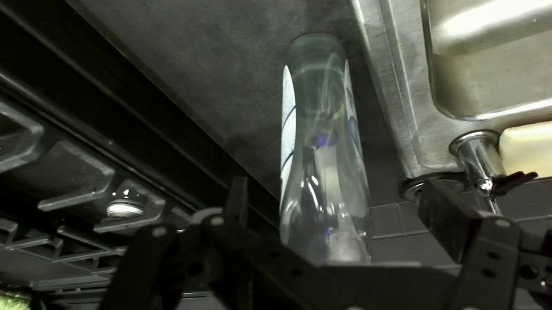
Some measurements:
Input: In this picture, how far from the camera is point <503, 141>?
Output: 31.0 cm
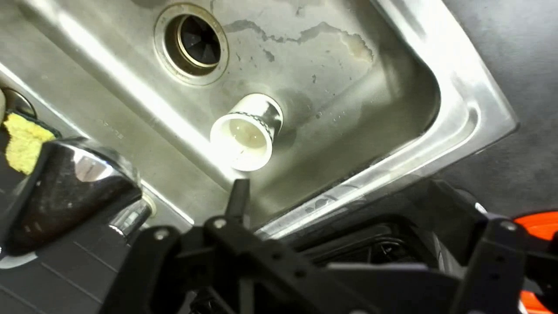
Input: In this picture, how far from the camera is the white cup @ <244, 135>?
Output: 43.8 cm
